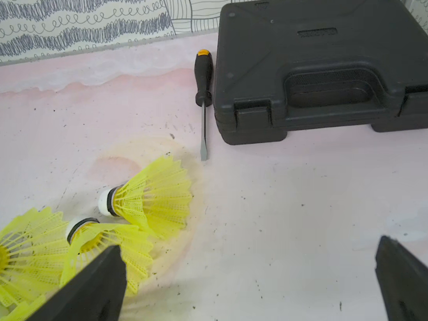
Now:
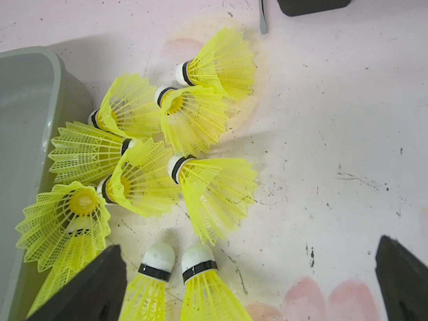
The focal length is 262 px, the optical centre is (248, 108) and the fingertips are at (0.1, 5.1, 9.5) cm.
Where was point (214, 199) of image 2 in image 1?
out of view
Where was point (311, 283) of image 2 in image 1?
out of view
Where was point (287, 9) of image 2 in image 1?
[227, 139]
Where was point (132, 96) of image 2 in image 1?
[36, 231]
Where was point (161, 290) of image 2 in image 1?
out of view
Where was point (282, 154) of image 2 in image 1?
[213, 311]
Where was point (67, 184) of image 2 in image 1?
out of view
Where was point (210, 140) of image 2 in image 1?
[127, 290]
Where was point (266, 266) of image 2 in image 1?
out of view
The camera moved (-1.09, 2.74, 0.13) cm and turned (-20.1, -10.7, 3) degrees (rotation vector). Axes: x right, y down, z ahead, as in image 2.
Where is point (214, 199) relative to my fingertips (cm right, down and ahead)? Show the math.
Same point in image 1: out of view, so can't triangulate
Estimated depth ≈ 20.6 cm
Right of the camera ≈ -2.7 cm
Down from the camera ≈ 6.7 cm
From the fingertips = (right, down, depth) - fingertips = (-2.7, 6.7, 20.6) - (0.1, 5.1, 9.5) = (-2.8, 1.6, 11.1) cm
Between the fingers? no
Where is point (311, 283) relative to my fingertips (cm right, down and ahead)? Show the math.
Same point in image 1: out of view, so can't triangulate
Estimated depth ≈ 19.4 cm
Right of the camera ≈ 4.7 cm
Down from the camera ≈ 12.1 cm
From the fingertips = (right, down, depth) - fingertips = (4.7, 12.1, 19.4) - (0.1, 5.1, 9.5) = (4.6, 7.0, 9.9) cm
Between the fingers? no
